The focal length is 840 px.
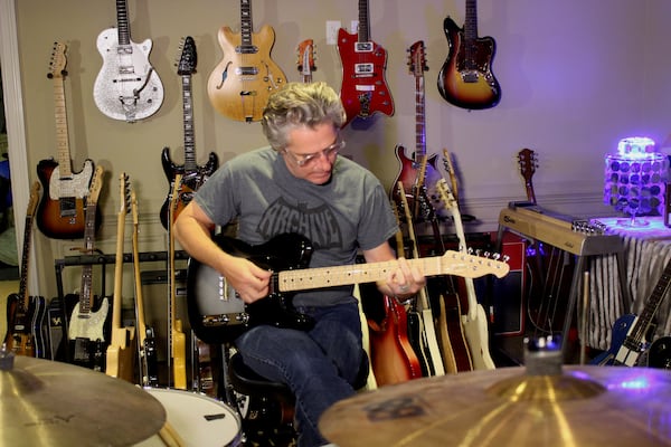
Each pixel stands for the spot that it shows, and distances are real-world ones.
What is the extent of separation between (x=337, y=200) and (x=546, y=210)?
1.58 metres

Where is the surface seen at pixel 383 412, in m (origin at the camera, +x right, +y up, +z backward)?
(0.07, -0.27, -1.18)

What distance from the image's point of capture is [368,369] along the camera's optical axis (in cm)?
261

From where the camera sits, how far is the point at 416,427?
43.6 inches

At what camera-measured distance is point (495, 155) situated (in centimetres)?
434

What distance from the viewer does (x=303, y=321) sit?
2564mm

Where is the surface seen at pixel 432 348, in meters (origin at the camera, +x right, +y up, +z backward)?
(0.39, -0.51, -3.41)

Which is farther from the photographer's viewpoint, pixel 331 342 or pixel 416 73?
pixel 416 73

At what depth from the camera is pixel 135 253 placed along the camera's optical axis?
359 cm

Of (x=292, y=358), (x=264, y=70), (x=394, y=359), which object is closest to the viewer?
(x=292, y=358)

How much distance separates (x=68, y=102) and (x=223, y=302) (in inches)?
65.7

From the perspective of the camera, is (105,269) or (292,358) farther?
(105,269)

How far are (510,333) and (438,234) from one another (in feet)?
2.51

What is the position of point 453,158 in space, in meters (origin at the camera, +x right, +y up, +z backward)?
(0.60, 0.33, -4.29)

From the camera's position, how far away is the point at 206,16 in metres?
3.96

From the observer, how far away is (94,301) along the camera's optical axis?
12.4 ft

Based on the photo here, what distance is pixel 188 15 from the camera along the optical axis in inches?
156

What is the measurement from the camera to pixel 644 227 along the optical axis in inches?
144

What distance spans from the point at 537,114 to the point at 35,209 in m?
2.53

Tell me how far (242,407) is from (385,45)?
74.5 inches

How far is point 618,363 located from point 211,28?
7.69ft

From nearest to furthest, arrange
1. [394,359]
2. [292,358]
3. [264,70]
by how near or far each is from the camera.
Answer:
[292,358] → [394,359] → [264,70]

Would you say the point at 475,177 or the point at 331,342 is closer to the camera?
the point at 331,342
